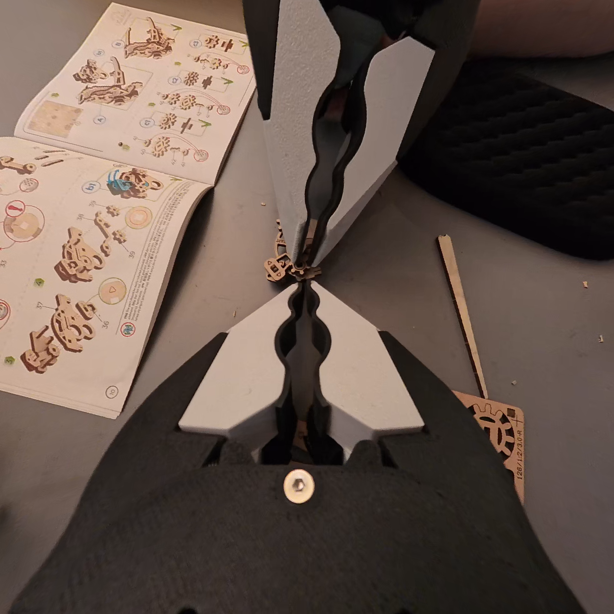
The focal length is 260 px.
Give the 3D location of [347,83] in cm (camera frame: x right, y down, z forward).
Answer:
(2.1, -12.0, 13.8)

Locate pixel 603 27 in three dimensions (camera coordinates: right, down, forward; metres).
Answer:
(0.231, -0.218, 0.201)

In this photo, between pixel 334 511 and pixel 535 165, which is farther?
pixel 535 165

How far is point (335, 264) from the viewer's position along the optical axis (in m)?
0.167

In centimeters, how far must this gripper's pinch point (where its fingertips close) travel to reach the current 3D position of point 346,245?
4.2

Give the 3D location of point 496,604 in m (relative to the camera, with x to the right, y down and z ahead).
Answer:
(0.027, 0.043, 0.037)

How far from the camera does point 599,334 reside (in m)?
0.164

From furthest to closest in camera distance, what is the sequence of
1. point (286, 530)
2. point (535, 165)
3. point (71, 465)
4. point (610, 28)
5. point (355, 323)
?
1. point (610, 28)
2. point (535, 165)
3. point (71, 465)
4. point (355, 323)
5. point (286, 530)

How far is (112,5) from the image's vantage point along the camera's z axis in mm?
219

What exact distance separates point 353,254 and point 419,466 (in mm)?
133

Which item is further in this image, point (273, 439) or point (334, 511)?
point (273, 439)

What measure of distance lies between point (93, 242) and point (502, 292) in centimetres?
25.2

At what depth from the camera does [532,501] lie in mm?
135

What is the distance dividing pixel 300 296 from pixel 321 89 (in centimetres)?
8.6

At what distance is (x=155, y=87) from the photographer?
19.7 centimetres

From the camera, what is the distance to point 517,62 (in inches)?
8.96

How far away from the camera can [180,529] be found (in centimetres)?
4.5

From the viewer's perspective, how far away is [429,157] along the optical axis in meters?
0.175

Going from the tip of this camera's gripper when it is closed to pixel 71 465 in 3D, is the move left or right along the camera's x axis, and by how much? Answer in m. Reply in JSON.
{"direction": "left", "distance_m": 0.115}

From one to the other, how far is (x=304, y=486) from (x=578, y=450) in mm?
183

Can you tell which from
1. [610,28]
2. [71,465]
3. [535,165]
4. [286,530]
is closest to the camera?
[286,530]

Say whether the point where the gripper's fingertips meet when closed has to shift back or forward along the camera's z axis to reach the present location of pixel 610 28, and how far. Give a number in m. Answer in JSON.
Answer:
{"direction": "forward", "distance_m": 0.050}

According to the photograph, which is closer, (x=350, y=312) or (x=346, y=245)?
(x=350, y=312)

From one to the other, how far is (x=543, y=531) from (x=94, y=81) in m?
0.406

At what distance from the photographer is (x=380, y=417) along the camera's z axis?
2.62 inches

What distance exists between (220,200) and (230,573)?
182 mm

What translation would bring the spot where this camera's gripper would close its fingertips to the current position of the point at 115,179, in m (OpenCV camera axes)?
(-0.117, -0.064, 0.006)
